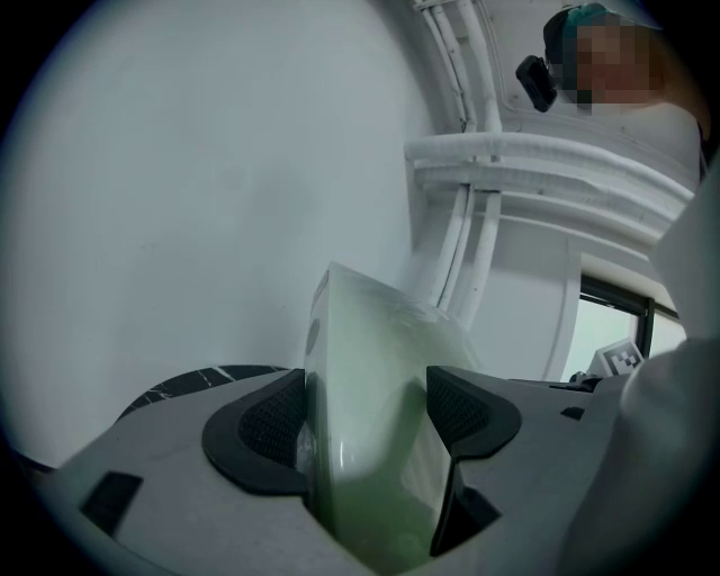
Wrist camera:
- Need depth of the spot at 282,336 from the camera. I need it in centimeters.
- 56.4 cm.
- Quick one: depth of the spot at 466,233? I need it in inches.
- 32.2 in.
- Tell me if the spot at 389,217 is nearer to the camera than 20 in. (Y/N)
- N.
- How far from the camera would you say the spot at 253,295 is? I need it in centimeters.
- 45.6 cm.
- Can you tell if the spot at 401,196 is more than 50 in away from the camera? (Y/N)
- N.
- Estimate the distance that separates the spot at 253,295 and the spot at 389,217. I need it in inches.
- 29.6 in.
